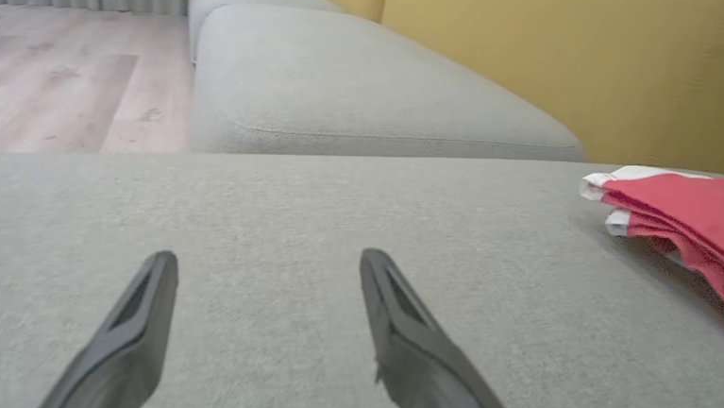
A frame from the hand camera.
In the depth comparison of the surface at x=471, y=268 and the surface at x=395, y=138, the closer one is the surface at x=471, y=268.
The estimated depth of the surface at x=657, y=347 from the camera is 9.8in.
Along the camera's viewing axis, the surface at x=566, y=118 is 34.2in out.
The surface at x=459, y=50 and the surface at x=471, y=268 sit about 39.4in from each other.
